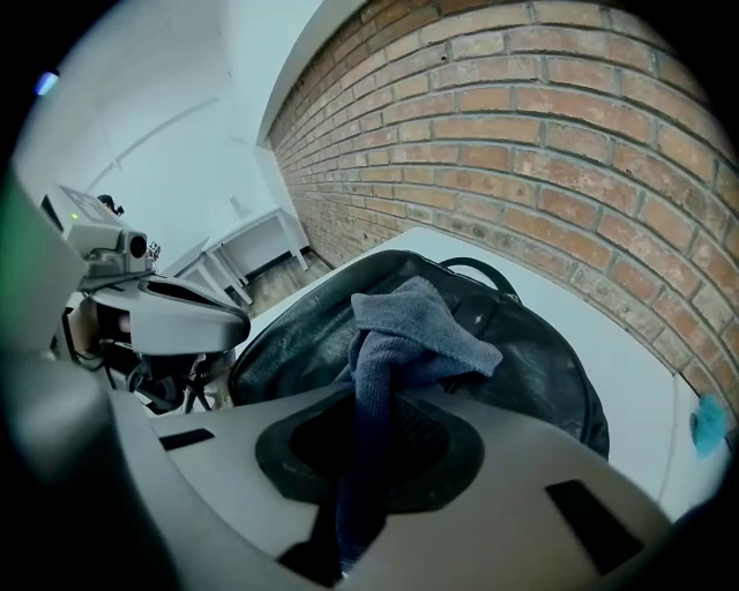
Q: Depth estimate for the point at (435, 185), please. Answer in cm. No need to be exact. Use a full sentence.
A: In this image, the depth of the point at (435, 185) is roughly 40 cm.
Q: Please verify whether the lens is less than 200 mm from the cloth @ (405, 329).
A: yes
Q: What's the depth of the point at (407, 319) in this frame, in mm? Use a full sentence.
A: Seen from the camera, the point at (407, 319) lies at a depth of 109 mm.
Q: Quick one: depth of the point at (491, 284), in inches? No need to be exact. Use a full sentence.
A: The point at (491, 284) has a depth from the camera of 12 in.
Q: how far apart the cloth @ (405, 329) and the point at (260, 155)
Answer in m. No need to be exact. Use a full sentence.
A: The direct distance between the cloth @ (405, 329) and the point at (260, 155) works out to 2.30 m.
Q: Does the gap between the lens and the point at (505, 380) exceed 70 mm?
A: yes
